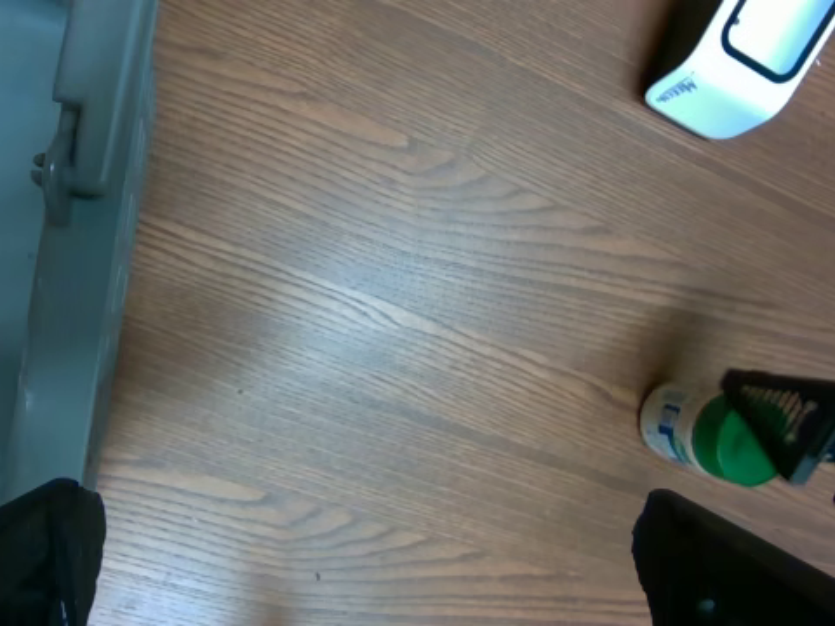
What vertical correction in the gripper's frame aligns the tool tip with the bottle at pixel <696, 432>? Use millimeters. down 191
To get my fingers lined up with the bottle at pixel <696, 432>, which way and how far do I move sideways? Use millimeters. right 248
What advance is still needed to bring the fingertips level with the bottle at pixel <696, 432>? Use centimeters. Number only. 26.8
